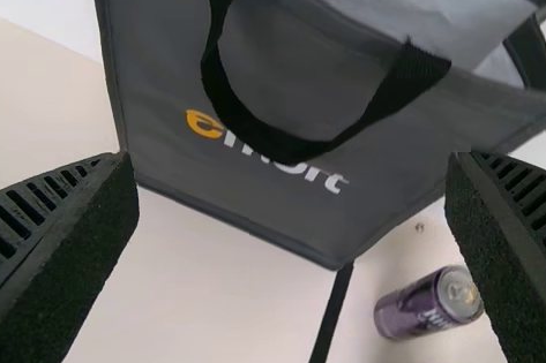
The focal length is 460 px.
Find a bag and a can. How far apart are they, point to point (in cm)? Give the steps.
Bag: at (291, 70), depth ~ 28.8 cm
Can: at (442, 301), depth ~ 43.6 cm
Offset in the image plane ~ 24.3 cm
Depth offset = 43.6 - 28.8 = 14.8 cm
Straight-line distance = sqrt(offset in the image plane**2 + depth offset**2) = sqrt(24.3**2 + 14.8**2) = 28.5 cm
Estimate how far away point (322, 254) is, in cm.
55.2
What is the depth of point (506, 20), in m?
0.350
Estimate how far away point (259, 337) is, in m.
0.506
